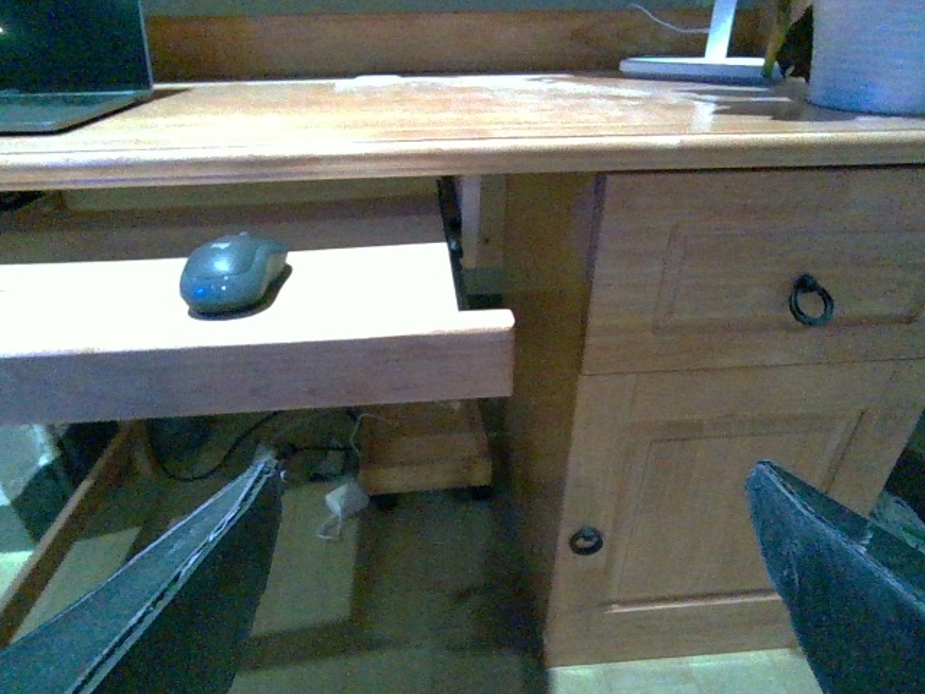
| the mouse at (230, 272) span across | 6.0 cm |
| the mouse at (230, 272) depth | 35.2 cm |
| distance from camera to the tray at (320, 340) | 31.0 cm |
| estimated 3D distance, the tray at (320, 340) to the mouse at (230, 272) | 8.9 cm |
